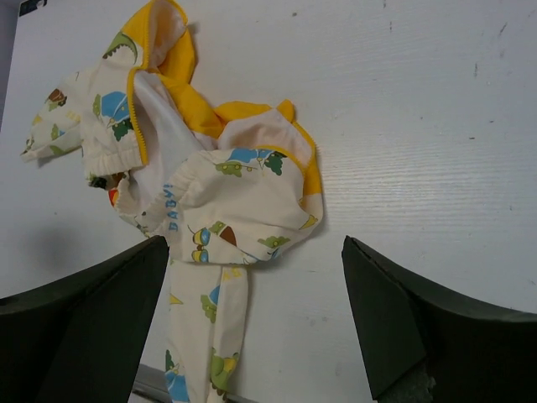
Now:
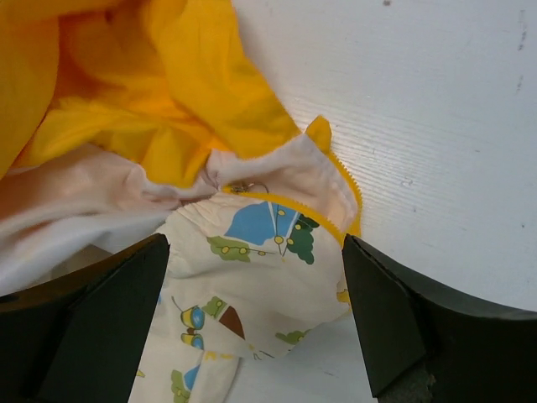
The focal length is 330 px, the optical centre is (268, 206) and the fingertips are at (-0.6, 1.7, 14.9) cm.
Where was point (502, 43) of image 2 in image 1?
[372, 7]
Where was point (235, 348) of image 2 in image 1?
[232, 257]
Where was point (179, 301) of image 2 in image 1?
[192, 227]
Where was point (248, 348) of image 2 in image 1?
[240, 255]
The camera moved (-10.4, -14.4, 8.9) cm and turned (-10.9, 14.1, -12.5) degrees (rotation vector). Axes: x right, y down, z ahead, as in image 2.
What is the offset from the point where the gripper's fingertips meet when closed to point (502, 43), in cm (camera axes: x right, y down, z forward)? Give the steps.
Match in image 1: (372, 7)
Lens distortion: small
Corrected for the turn = (372, 7) rotated by (10.9, -14.1, 12.5) degrees = (346, -51)
Disparity in x = 346 - 502 = -156 px
Pixels from centre = 346 - 268 = 78 px
Depth = (focal length · move right - pixels from centre · move ahead) / disparity = (330 · (-10.4) - 78 · 8.9) / (-156) = (-3432 - 694.2) / (-156) = -4126.2 / (-156) = 26.4 cm
Right of the camera ≈ 19.0 cm
Down from the camera ≈ -13.3 cm
From the fingertips = (right, down, depth) - fingertips = (19.0, -13.3, 26.4) - (-0.6, 1.7, 14.9) = (19.6, -15.0, 11.5) cm
If I closed now, would that point be between the fingertips? no
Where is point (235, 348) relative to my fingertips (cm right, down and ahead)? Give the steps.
Match in image 1: (232, 257)
Lens distortion: small
Corrected for the turn = (232, 257) rotated by (10.9, -14.1, 12.5) degrees = (143, 176)
Disparity in y = 176 - 348 = -172 px
Pixels from centre = 176 - 206 = -30 px
Depth = (focal length · move down - pixels from centre · move ahead) / disparity = (330 · (-14.4) - (-30) · 8.9) / (-172) = (-4752 - (-267)) / (-172) = -4485 / (-172) = 26.1 cm
Right of the camera ≈ -2.7 cm
Down from the camera ≈ 11.3 cm
From the fingertips = (right, down, depth) - fingertips = (-2.7, 11.3, 26.1) - (-0.6, 1.7, 14.9) = (-2.1, 9.6, 11.2) cm
If I closed now, would that point be between the fingertips? no
